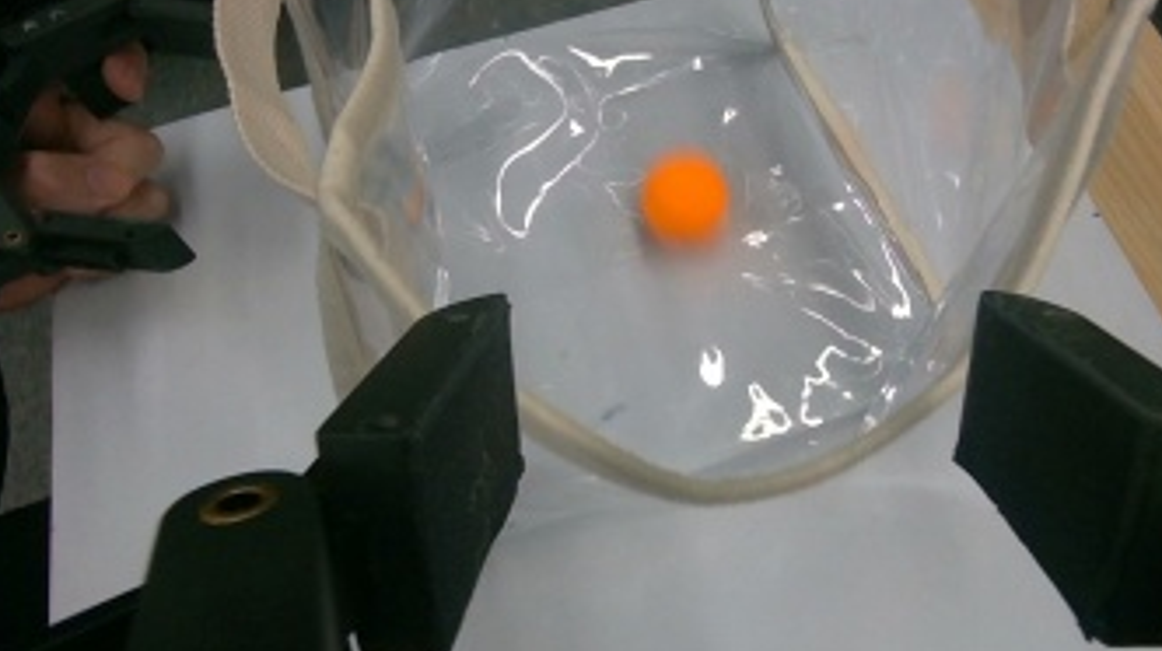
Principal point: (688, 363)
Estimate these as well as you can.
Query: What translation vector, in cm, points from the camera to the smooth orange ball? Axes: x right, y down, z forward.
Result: (0.0, -8.0, 35.1)
